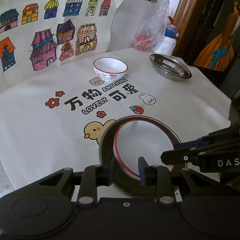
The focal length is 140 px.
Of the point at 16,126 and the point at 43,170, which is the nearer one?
the point at 43,170

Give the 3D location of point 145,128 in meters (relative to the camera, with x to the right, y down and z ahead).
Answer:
(0.036, 0.012, 0.197)

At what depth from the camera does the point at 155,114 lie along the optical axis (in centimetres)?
30.7

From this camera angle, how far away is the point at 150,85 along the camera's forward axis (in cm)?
38.1

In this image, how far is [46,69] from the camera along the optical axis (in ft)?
1.109

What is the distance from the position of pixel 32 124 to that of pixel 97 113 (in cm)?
13.3

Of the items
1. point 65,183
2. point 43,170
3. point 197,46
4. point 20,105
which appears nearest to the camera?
point 65,183

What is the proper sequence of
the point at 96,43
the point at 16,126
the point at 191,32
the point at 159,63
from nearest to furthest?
the point at 16,126 → the point at 96,43 → the point at 159,63 → the point at 191,32

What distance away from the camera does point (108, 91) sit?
32.7 centimetres

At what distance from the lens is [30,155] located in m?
0.188

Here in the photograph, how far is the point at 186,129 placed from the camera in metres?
0.297

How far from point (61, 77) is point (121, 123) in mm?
242

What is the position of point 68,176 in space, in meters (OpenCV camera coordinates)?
(-0.034, 0.036, 0.081)

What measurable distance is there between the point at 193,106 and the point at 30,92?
0.435 meters

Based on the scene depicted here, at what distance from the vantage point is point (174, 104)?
13.71 inches

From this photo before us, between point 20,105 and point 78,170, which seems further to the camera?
point 20,105

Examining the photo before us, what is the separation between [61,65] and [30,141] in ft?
0.850

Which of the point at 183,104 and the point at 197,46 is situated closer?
the point at 183,104

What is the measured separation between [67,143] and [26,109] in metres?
0.129

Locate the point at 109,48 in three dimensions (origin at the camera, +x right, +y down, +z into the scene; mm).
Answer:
(-42, -277, 486)

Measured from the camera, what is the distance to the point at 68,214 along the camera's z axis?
0.046 metres

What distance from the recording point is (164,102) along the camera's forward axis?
13.57 inches

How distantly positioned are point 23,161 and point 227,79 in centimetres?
190.2
